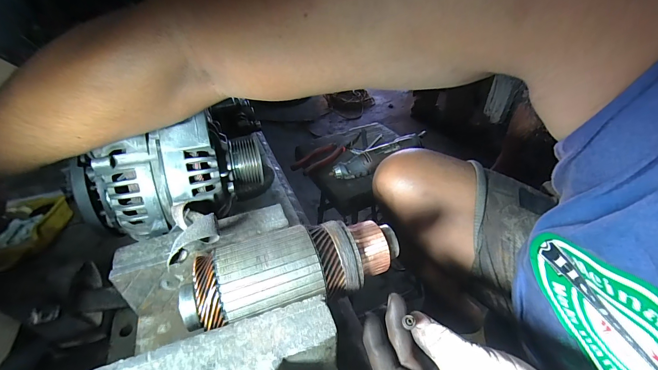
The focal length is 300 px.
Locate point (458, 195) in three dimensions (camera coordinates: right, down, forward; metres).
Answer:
(0.186, 0.015, 0.433)

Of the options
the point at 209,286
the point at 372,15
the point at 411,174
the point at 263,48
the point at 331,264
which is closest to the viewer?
the point at 372,15

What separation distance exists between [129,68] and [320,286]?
0.201m

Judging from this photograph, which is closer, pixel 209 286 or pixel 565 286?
pixel 209 286

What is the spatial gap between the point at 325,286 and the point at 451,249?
299 mm

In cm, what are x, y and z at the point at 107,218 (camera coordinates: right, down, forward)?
(-22.4, 3.4, 30.3)

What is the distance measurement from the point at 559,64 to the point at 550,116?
0.149 ft

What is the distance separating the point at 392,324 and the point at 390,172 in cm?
25.6

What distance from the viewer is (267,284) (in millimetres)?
211

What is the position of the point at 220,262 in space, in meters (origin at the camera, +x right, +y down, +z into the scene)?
(-0.078, 0.056, 0.216)

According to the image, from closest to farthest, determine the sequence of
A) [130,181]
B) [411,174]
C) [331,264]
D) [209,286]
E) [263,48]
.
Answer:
[263,48]
[209,286]
[331,264]
[130,181]
[411,174]

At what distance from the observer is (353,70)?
0.602 feet

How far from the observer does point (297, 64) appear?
7.23 inches

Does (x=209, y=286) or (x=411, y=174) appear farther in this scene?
(x=411, y=174)

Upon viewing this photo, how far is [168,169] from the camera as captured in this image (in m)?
0.294

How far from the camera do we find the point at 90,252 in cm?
36.8

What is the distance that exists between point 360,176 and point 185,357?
0.462 metres

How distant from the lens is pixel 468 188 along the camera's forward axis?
43.4 cm

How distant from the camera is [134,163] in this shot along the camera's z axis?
284 mm

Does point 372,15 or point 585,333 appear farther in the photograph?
point 585,333

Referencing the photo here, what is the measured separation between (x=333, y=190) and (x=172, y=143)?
13.05 inches

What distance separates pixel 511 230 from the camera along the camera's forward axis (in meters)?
0.419

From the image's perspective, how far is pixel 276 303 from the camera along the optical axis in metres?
0.212
